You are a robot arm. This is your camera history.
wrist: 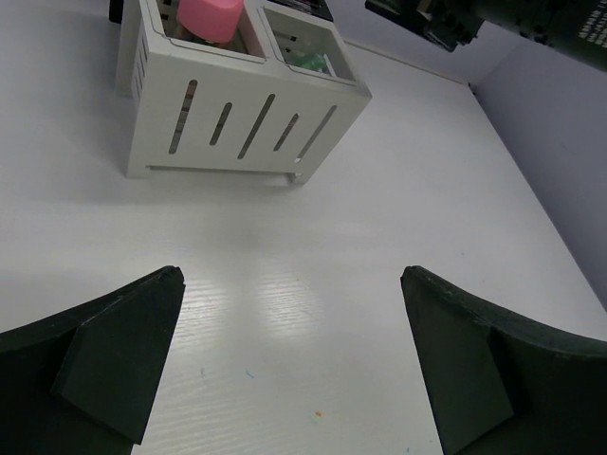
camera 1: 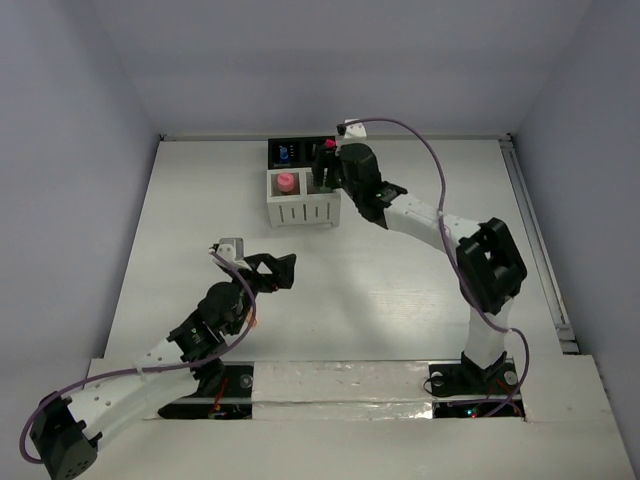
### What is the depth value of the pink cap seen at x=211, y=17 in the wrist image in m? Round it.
0.26 m

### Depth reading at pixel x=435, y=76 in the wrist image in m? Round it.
0.77 m

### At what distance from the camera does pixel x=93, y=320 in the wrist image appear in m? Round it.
0.09 m

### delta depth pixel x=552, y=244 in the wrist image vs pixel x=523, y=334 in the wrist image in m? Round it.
0.56 m

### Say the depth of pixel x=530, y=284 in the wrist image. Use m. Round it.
0.54 m

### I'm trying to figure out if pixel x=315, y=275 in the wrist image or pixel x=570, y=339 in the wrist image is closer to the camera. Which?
Pixel x=570, y=339 in the wrist image

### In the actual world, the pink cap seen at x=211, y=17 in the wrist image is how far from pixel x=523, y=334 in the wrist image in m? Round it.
0.27 m

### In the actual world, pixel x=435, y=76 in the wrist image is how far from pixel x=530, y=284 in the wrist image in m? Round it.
0.47 m

